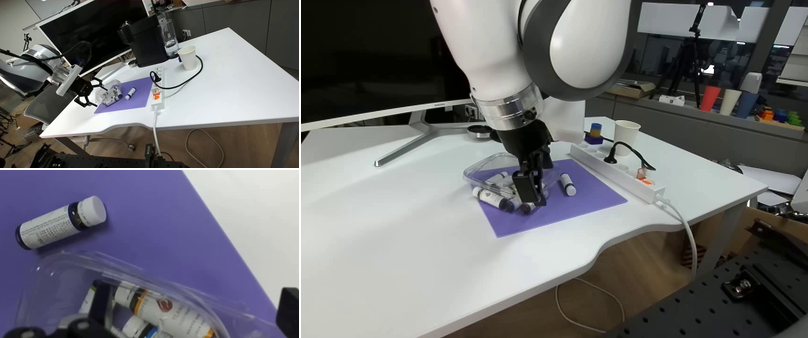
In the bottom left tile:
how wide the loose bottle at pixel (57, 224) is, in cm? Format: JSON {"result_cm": 2.5}
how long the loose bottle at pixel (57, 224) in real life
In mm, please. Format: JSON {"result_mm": 83}
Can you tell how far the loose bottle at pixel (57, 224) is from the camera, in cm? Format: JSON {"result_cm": 25.6}
